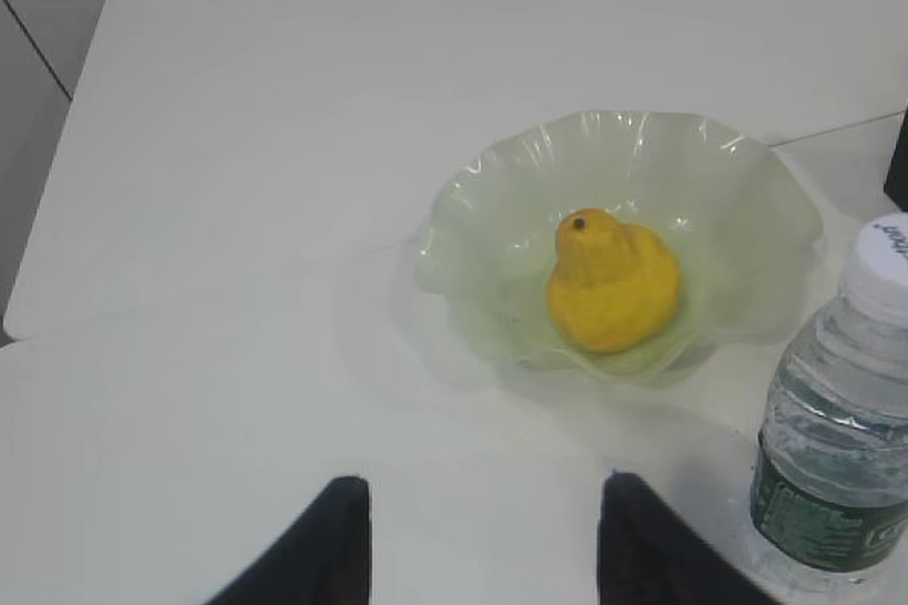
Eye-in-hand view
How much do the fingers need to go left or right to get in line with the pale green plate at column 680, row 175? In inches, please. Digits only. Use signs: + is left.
-5.1

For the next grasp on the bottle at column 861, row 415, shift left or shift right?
right

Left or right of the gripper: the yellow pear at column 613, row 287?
right

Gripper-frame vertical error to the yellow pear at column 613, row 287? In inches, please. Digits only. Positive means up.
-1.8

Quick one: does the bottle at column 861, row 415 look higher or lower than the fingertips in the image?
higher

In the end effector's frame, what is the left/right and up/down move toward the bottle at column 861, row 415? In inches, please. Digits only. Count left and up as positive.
-4.9, -1.6

